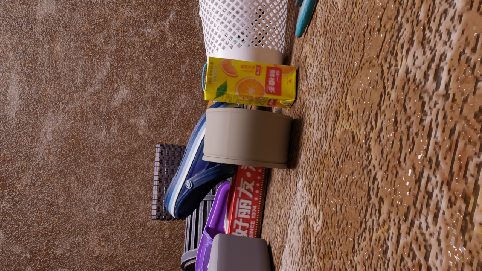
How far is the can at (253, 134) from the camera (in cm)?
50.5
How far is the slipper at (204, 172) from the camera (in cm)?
63.2
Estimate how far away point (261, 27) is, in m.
0.719
